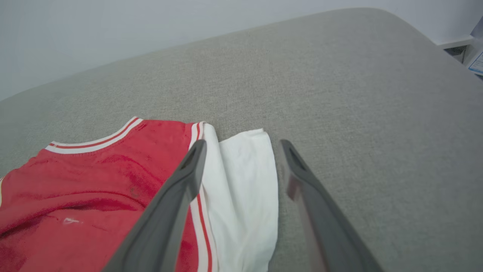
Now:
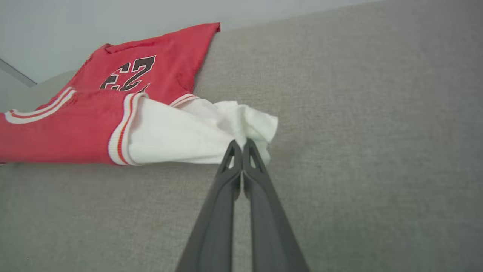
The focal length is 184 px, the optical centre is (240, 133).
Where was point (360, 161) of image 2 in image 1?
[289, 110]
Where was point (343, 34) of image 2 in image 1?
[278, 39]
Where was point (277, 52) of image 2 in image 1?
[232, 54]
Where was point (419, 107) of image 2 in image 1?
[324, 76]
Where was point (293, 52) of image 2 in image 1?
[244, 53]
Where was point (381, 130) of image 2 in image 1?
[301, 91]
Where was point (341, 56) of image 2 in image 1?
[276, 52]
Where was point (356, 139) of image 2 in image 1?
[286, 98]
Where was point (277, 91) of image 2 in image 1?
[234, 78]
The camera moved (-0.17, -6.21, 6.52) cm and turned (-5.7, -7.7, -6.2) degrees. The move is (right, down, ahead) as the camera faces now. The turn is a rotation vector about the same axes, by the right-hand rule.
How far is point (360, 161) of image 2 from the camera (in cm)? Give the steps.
Same point in image 1: (289, 110)
Lens distortion: small
With the camera's turn undone = (289, 110) rotated by (5.7, 7.7, 6.2) degrees = (321, 97)
Disparity in y = 97 − 161 = -64 px
Pixels from centre = 97 − 133 = -36 px
Depth = (focal length × move down − pixels from centre × move ahead) ÷ disparity = (184 × (-6.21) − (-36) × 6.52) ÷ (-64) = (-1142.64 − (-234.72)) ÷ (-64) = -907.92 ÷ (-64) = 14.2 cm
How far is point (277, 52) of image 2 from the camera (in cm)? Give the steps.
Same point in image 1: (232, 54)
Lens distortion: small
With the camera's turn undone = (232, 54) rotated by (5.7, 7.7, 6.2) degrees = (267, 32)
Disparity in y = 32 − 52 = -20 px
Pixels from centre = 32 − 133 = -101 px
Depth = (focal length × move down − pixels from centre × move ahead) ÷ disparity = (184 × (-6.21) − (-101) × 6.52) ÷ (-20) = (-1142.64 − (-658.52)) ÷ (-20) = -484.12 ÷ (-20) = 24.2 cm
